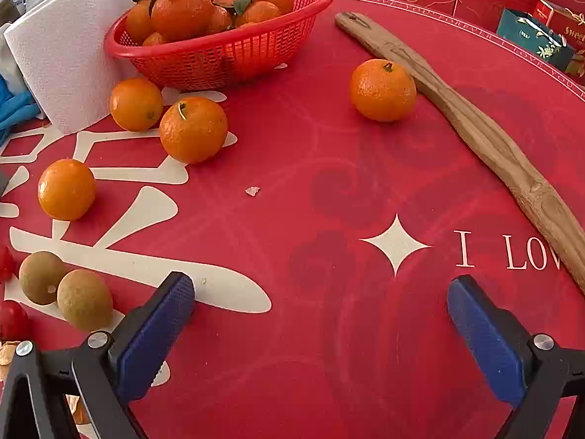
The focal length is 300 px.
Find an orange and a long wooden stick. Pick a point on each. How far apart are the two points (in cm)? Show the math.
Orange: pixel (383, 92), depth ≈ 14.7 cm
Long wooden stick: pixel (487, 139), depth ≈ 15.4 cm
Difference in the image plane ≈ 6.7 cm
Depth difference = 15.4 − 14.7 = 0.7 cm
Total distance = √(difference in the image plane² + depth difference²) = √(6.7² + 0.7²) = 6.7 cm
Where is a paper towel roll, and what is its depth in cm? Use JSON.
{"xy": [71, 64], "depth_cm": 13.7}
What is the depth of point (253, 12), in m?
0.185
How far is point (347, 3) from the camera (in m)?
0.290
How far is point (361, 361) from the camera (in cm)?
9.7
